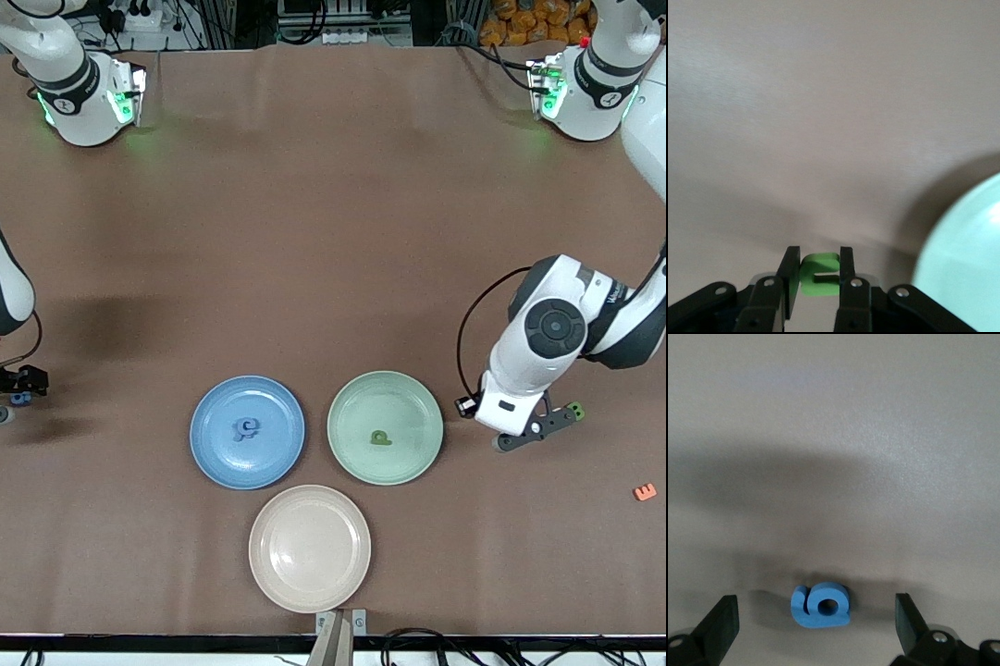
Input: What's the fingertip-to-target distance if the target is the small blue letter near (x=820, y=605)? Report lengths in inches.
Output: 0.3in.
